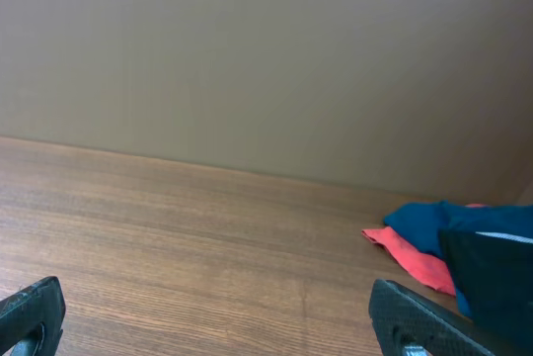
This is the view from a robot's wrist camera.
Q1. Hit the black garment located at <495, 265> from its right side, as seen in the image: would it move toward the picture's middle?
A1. yes

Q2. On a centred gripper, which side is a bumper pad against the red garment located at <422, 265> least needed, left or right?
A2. left

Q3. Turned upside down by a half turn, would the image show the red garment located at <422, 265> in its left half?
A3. yes

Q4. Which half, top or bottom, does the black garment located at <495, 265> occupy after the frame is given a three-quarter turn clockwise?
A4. top

